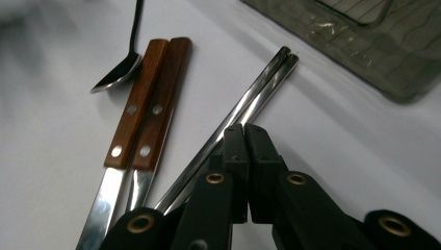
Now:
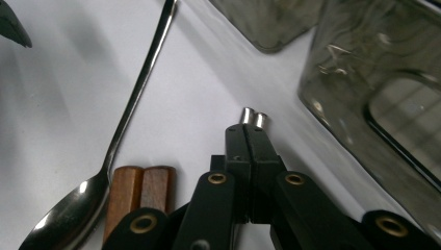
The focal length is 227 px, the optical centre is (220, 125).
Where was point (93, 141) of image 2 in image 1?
[98, 46]
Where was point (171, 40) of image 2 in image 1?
out of view
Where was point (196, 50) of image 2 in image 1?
out of view
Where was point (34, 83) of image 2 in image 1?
[56, 24]
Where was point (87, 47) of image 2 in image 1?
out of view
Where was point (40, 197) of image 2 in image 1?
[61, 81]
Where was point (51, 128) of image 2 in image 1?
[68, 45]
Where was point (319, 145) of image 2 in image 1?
[250, 20]
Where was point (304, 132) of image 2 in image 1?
[240, 16]
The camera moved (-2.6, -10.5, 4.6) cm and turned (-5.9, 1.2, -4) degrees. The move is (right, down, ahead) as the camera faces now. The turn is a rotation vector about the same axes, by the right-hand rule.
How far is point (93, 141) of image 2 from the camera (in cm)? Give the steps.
In image 1: (98, 46)
Lens distortion: small
Without the rotation = (98, 46) rotated by (5.9, -1.2, 4) degrees = (93, 8)
Shift in y = 8 - 141 = -133 px
Pixels from centre = 8 - 125 = -117 px
Depth = (focal length * move down - pixels from centre * move ahead) / shift = (227 * (-10.5) - (-117) * 4.6) / (-133) = (-2383.5 - (-538.2)) / (-133) = -1845.3 / (-133) = 13.9 cm
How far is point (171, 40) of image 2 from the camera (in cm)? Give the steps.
In image 1: out of view, so can't triangulate
Depth by eye ~ 15.8 cm
